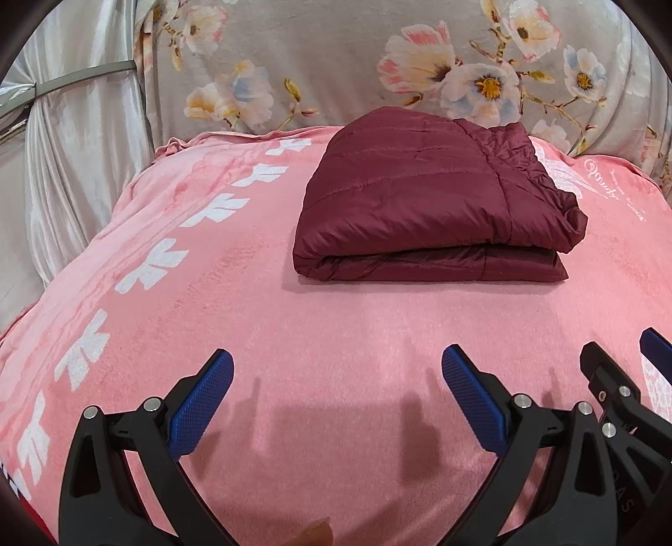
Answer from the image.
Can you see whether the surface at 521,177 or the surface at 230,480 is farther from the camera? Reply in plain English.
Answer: Of the two, the surface at 521,177 and the surface at 230,480, the farther is the surface at 521,177.
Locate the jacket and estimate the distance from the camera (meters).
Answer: 432,201, 0.161 m
